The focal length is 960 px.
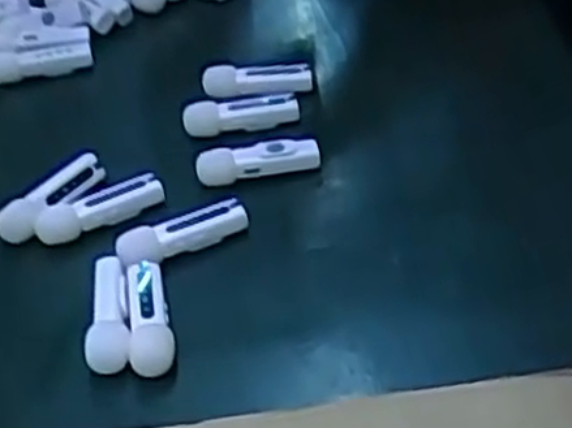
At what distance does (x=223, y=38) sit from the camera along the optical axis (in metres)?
0.682

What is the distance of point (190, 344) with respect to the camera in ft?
1.428

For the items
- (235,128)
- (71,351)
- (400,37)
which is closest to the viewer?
(71,351)

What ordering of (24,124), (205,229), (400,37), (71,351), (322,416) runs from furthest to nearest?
1. (400,37)
2. (24,124)
3. (205,229)
4. (71,351)
5. (322,416)

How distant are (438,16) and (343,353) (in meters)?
0.384

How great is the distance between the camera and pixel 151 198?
513mm

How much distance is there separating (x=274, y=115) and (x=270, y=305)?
14.7cm

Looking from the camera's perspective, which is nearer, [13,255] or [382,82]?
[13,255]

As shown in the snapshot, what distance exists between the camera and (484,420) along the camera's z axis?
1.155 feet

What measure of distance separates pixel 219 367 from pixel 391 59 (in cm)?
38.8

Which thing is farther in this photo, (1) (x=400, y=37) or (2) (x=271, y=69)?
(1) (x=400, y=37)

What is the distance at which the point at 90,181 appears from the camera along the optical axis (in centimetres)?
52.8

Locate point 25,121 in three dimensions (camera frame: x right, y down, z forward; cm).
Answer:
(-16.6, -5.9, 63.6)

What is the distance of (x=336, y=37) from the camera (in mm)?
679

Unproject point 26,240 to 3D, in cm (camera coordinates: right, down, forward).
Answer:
(-13.0, 1.3, 49.9)

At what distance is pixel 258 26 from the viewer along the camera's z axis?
696mm

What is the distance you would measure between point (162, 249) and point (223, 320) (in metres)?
0.052

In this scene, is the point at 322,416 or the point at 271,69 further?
the point at 271,69

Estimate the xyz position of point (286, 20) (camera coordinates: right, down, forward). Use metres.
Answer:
(0.000, -0.139, 0.693)

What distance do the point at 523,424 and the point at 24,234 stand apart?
0.899 ft

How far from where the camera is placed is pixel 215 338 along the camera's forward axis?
0.438 metres

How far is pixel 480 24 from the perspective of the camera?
2.470ft
